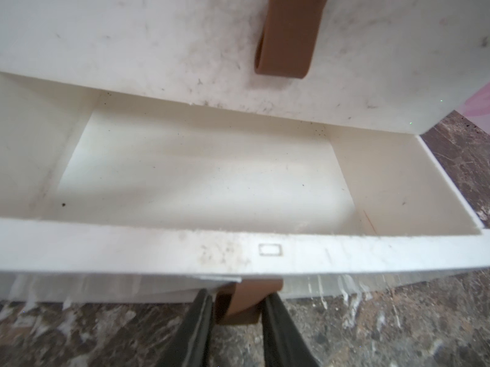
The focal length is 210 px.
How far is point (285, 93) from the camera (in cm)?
9.9
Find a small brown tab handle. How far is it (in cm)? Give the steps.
Location: (294, 16)
Endpoints: (263, 29), (315, 42)
Apparent size = sqrt((315 - 263)**2 + (42 - 29)**2) = 54 px
Real size ~ 1.9 cm
Distance = focal length * real size / apparent size = 210 * 1.9 / 54 = 7.4 cm
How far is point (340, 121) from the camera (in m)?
0.116
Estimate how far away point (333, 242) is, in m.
0.085
